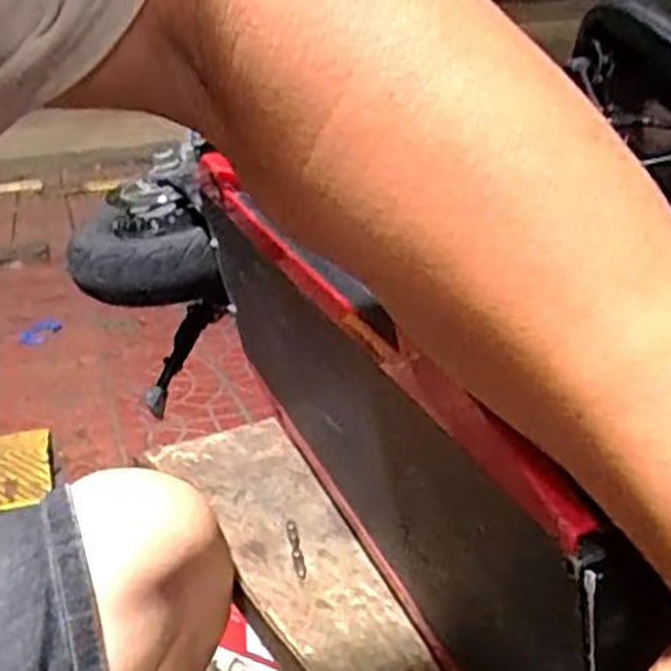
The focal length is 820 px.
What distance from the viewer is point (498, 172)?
20.7cm

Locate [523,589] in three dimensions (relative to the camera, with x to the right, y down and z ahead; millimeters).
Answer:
(68, 93, 295)

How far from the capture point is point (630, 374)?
0.201 meters

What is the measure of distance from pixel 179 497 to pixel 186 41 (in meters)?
0.309

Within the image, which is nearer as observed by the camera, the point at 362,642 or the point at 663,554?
the point at 663,554

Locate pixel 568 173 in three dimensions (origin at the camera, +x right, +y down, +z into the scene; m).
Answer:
(0.057, -0.039, 0.208)

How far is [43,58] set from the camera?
0.212 metres

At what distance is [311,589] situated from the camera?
508 mm

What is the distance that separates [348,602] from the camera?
1.636 ft

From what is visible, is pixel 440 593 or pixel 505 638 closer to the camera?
pixel 505 638

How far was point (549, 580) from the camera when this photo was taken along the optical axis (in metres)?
0.267

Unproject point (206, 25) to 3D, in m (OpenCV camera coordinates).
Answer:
(-0.034, -0.082, 0.223)

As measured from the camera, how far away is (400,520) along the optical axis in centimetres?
42.7

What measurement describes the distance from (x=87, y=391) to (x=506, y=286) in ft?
5.506

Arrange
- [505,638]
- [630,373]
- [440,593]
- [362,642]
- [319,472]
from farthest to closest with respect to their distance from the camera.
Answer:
1. [319,472]
2. [362,642]
3. [440,593]
4. [505,638]
5. [630,373]

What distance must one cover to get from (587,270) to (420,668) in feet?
1.049

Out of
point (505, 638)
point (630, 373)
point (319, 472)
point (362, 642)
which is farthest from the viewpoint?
point (319, 472)

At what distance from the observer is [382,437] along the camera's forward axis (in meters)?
0.402

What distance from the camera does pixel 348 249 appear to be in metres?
0.242

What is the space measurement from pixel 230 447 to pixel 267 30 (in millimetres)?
494

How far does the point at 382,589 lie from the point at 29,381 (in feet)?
5.106

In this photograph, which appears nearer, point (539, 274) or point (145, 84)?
point (539, 274)
